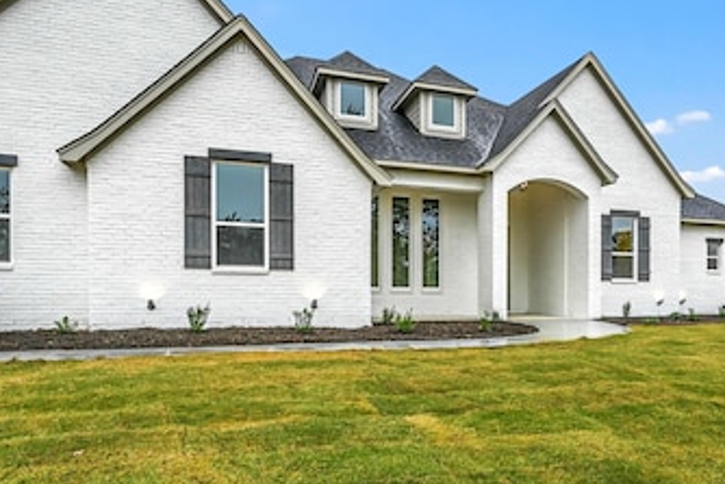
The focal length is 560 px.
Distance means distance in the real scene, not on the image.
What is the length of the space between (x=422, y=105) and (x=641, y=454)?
1259cm

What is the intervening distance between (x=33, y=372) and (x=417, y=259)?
9.34 meters

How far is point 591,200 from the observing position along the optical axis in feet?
47.3

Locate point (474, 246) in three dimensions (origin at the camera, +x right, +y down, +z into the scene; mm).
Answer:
(3182, 185, 15207)

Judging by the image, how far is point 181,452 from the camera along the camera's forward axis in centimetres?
458

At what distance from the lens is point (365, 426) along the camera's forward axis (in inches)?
205

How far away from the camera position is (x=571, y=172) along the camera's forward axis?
14.3 meters

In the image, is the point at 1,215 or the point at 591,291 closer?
the point at 1,215

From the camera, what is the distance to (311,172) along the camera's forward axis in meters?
11.6

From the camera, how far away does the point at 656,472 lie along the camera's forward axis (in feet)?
13.1

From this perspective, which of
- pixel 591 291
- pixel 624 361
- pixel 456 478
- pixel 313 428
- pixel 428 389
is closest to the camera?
pixel 456 478

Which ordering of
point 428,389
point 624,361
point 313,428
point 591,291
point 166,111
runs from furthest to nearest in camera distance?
1. point 591,291
2. point 166,111
3. point 624,361
4. point 428,389
5. point 313,428

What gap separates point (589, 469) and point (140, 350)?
7.11 m

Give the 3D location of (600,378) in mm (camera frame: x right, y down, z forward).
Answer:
(3253, 1866, 7091)

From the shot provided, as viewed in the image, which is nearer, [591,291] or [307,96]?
[307,96]

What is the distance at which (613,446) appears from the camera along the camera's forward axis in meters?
4.58

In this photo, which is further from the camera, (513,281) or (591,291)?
(513,281)

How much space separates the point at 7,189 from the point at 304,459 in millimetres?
9767

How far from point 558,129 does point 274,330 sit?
29.0 feet

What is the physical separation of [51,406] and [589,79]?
50.7ft

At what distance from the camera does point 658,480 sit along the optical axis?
382 cm

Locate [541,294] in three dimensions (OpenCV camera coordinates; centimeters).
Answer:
(553, 163, 1638)

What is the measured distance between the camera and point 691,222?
17.1 meters
